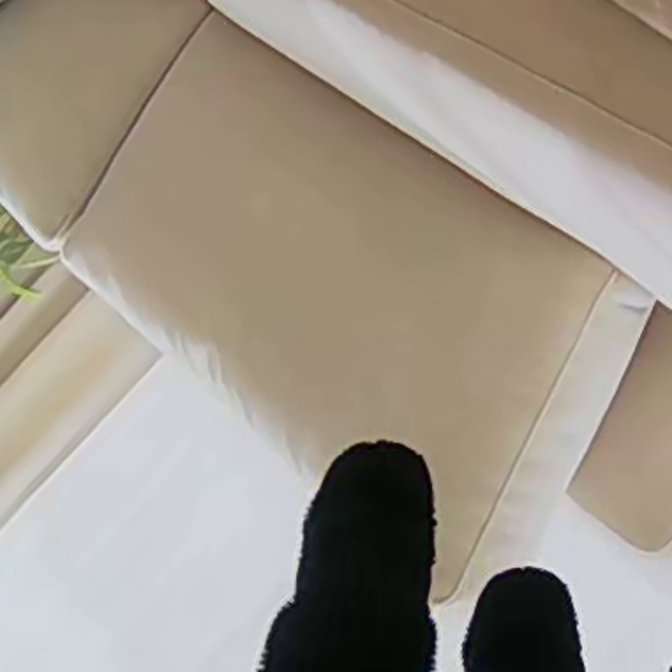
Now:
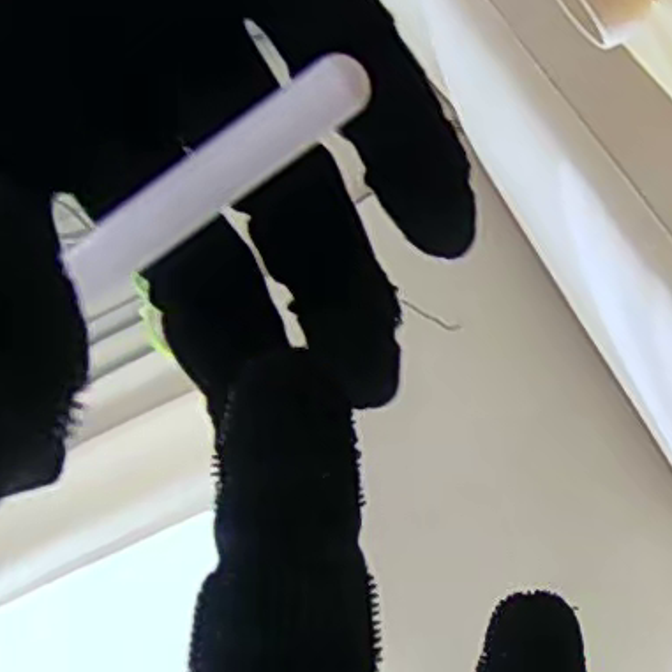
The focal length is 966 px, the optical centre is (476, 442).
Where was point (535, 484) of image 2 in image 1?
[390, 253]
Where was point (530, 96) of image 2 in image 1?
out of view
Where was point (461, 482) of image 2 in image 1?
[329, 279]
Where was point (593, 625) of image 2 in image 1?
[480, 336]
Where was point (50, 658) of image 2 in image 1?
[42, 577]
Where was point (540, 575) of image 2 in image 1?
[423, 319]
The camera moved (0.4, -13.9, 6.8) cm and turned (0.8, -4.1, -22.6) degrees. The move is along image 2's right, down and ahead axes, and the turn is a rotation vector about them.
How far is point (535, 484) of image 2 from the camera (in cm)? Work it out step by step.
Match in image 1: (390, 253)
Lens distortion: small
Without the rotation = (390, 253) rotated by (-0.8, 4.1, 22.6) degrees = (534, 262)
Disparity in y = 262 - 484 = -222 px
Pixels from centre = 262 - 442 = -180 px
Depth = (focal length * move down - pixels from centre * move ahead) / disparity = (966 * (-13.9) - (-180) * 6.8) / (-222) = (-13427.4 - (-1224)) / (-222) = -12203.4 / (-222) = 55.0 cm
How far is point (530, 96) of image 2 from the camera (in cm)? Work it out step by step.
Match in image 1: out of view, so can't triangulate
Depth ~ 65.9 cm
